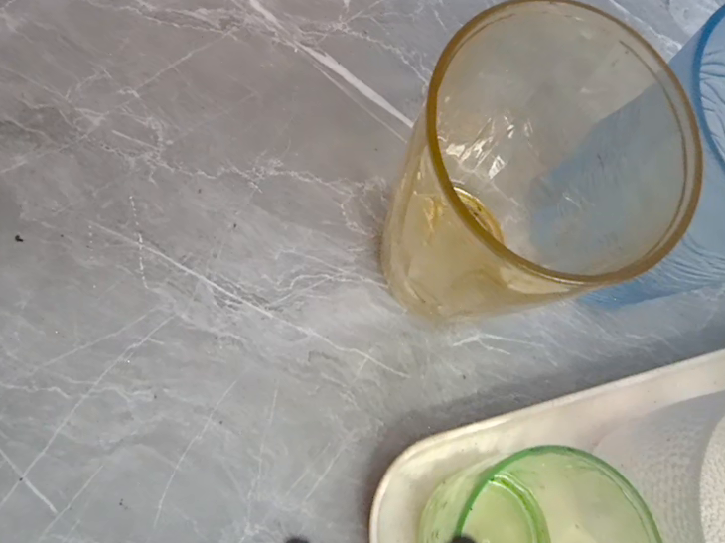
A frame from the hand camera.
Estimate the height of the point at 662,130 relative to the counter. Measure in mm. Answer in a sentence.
Measured up from the counter, the point at 662,130 is at 131 mm.
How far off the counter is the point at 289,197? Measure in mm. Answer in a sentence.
Measured up from the counter, the point at 289,197 is at 0 mm.
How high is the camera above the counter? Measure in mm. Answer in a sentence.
The camera is 303 mm above the counter.
